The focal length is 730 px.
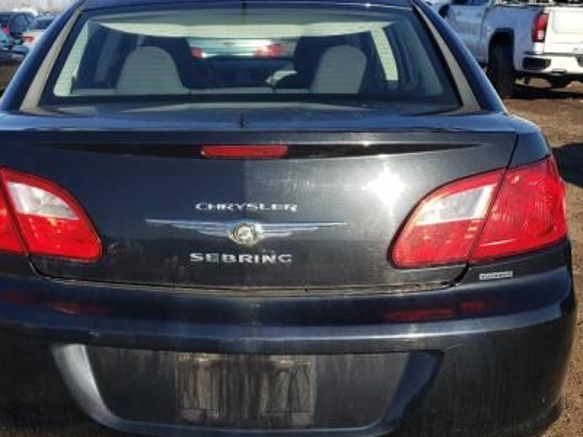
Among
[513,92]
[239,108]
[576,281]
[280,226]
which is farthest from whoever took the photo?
[513,92]

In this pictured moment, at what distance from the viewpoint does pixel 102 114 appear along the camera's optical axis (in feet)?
6.77

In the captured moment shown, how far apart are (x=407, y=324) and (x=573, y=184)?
5.32 meters

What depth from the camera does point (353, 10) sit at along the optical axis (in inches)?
109

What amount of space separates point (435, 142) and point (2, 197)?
44.7 inches

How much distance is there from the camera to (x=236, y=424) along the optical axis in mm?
1842

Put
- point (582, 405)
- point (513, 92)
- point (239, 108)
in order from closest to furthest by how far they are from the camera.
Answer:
1. point (239, 108)
2. point (582, 405)
3. point (513, 92)

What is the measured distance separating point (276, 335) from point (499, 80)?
1197cm

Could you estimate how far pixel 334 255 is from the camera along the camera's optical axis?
1851 mm

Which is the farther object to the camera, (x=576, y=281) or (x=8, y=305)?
(x=576, y=281)

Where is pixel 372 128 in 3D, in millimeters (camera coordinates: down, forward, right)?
(-228, 1869, 204)

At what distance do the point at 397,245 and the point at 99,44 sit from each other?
59.7 inches

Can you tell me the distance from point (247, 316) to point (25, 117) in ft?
2.92

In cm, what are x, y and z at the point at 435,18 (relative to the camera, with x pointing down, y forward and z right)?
(-77, 284, 55)

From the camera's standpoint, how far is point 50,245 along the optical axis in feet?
6.10

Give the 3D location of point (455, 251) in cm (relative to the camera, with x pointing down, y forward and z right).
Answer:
(8, 190, 42)

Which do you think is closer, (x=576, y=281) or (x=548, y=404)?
(x=548, y=404)

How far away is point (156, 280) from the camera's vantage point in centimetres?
184

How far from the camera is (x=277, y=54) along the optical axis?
3258mm

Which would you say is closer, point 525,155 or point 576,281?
point 525,155

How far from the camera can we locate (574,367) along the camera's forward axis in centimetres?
329

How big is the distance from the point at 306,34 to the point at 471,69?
66 centimetres

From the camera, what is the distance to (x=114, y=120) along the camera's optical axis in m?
1.97
